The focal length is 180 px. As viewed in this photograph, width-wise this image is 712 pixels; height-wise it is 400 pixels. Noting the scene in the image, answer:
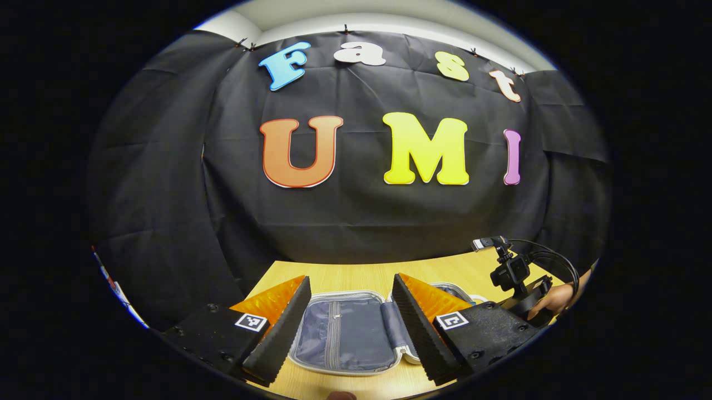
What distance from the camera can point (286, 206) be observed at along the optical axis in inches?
23.49

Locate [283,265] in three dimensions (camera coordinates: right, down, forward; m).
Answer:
(-0.268, 0.269, 0.585)

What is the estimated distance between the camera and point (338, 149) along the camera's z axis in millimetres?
575

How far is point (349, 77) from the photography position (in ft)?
1.72

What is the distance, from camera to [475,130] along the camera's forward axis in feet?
1.77

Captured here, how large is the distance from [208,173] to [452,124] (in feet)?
3.20

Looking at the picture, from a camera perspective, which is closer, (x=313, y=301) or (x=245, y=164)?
(x=313, y=301)

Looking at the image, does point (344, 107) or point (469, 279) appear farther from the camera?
point (344, 107)

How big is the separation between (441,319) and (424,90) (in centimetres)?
76.6

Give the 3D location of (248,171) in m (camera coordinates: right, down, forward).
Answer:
(-0.399, -0.131, 0.567)

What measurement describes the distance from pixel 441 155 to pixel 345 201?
1.291 ft

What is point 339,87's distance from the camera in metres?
0.54

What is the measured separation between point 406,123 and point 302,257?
0.68 m

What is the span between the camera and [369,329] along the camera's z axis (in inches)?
10.70

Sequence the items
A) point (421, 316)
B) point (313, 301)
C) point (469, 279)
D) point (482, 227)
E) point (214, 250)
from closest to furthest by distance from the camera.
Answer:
1. point (421, 316)
2. point (313, 301)
3. point (469, 279)
4. point (214, 250)
5. point (482, 227)

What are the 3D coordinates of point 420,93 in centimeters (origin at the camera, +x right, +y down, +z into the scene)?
(25.5, -48.2, 52.7)

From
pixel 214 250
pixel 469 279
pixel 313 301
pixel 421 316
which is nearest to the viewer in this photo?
pixel 421 316

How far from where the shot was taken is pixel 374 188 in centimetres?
58.6

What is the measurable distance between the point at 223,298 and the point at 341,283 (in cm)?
57.2

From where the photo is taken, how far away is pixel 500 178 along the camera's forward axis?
1.839 ft

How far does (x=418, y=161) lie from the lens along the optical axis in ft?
1.86

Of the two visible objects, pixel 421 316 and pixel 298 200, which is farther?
pixel 298 200

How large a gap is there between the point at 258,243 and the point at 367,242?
437 mm
